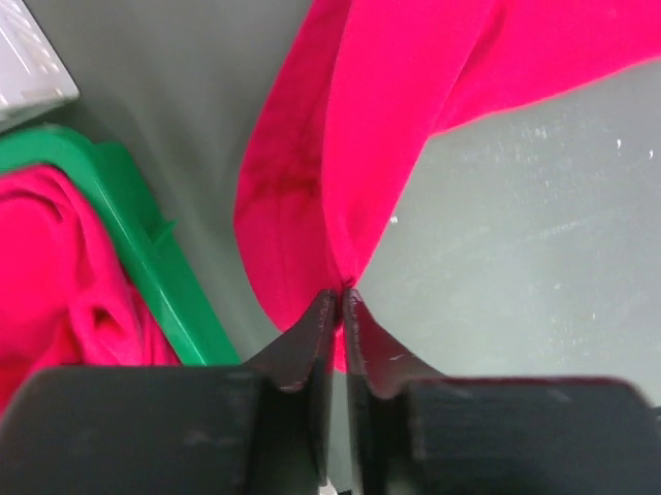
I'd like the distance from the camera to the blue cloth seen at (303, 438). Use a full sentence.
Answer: This image doesn't seem to have a blue cloth in it.
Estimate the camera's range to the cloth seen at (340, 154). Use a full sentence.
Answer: From where the picture was taken, the cloth seen at (340, 154) is about 171 millimetres away.
